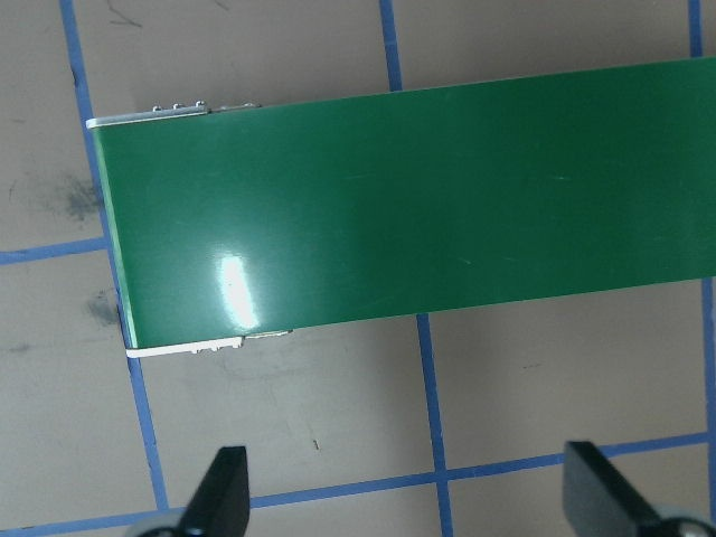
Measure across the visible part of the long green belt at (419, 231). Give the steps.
Actual size ≈ 14.9 cm
Edges: (403, 91), (429, 310)
Size in the image = √((429 − 403)² + (310 − 91)²) = 221 px
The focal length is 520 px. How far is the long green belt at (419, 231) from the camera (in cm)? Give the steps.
Distance = focal length × actual size ÷ size in the image = 520 × 14.9 ÷ 221 = 35.1 cm
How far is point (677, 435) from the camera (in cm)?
44.9
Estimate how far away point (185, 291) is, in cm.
35.4
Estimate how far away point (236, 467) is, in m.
0.132
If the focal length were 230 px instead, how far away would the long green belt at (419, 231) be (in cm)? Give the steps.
Distance = focal length × actual size ÷ size in the image = 230 × 14.9 ÷ 221 = 15.5 cm
